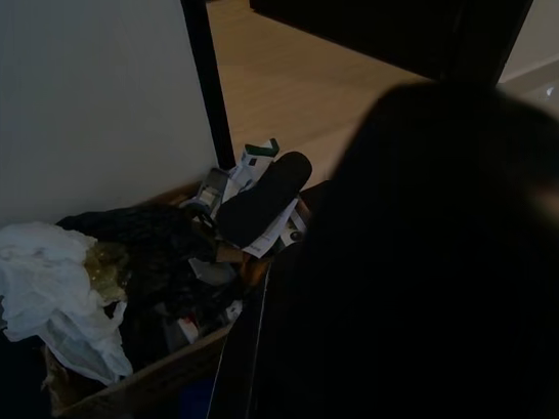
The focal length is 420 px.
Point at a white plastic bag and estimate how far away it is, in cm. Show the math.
Pixel: (33, 259)
Endpoints: (31, 223), (86, 376)
Size in pixels = sqrt((86 - 31)**2 + (376 - 223)**2) = 163 px
True size ~ 22.8 cm
Distance = focal length * true size / size in pixels = 420 * 22.8 / 163 = 58.7 cm
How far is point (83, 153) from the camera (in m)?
0.61
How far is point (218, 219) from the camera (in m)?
0.73
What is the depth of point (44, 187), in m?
0.61
